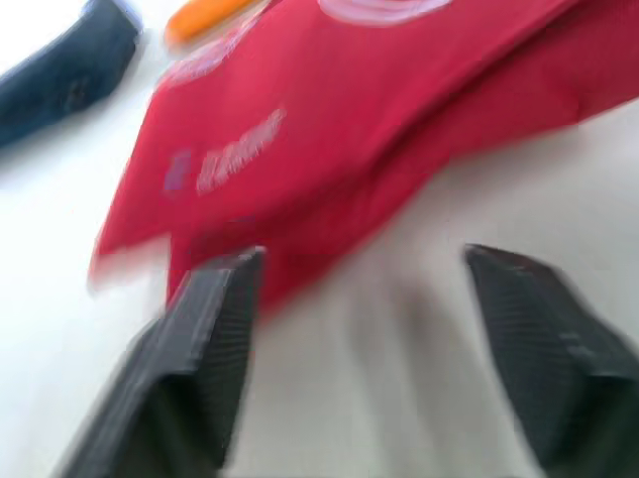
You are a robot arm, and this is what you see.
pixel <555, 302> compared to pixel <314, 275>, nearer ... pixel <555, 302>
pixel <318, 330> range from camera ... 133 mm
farther from camera (pixel <474, 279> vs pixel <210, 87>) ... pixel <210, 87>
pixel <218, 460> camera depth ... 69 mm
